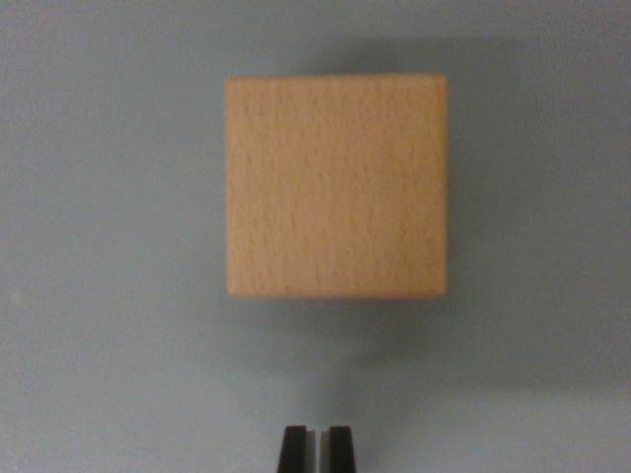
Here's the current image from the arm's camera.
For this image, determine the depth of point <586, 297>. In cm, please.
16.1 centimeters
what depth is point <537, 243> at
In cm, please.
16.1 centimeters
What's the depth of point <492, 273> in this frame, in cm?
16.2 centimeters
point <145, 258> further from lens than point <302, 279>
Yes
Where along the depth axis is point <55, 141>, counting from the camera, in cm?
16.5 centimeters
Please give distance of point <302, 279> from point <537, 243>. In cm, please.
7.4 centimeters
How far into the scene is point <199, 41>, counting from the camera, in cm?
16.3 centimeters
